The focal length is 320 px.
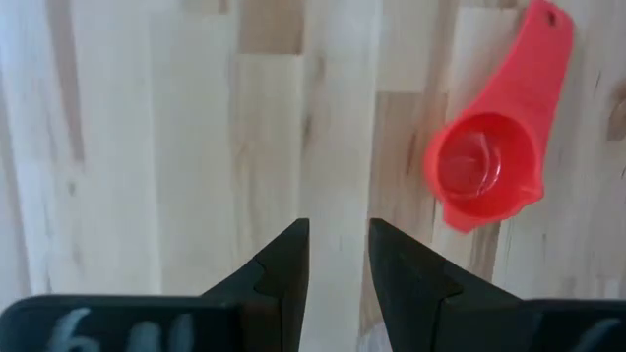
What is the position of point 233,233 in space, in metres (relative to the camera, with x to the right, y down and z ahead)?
(-0.050, 0.037, 0.202)

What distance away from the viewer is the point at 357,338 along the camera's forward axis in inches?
8.57

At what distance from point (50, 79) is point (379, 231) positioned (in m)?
0.21

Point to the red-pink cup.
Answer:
(486, 169)

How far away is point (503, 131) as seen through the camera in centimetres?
17.1

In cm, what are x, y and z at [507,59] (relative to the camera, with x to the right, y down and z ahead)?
(10.2, -6.1, 16.6)

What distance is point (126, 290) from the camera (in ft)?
0.68

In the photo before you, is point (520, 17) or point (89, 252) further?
point (89, 252)

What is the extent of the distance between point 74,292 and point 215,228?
0.347 ft

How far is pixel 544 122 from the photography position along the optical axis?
16.5 cm

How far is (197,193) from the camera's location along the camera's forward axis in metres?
0.20

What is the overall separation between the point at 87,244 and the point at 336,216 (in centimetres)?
16.0

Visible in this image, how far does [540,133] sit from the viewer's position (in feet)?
0.54

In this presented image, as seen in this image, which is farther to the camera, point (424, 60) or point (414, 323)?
point (424, 60)

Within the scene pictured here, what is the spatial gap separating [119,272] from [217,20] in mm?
170

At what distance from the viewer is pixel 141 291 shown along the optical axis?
0.685ft

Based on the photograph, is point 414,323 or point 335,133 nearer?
point 414,323

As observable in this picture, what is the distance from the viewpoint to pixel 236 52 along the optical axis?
0.18m
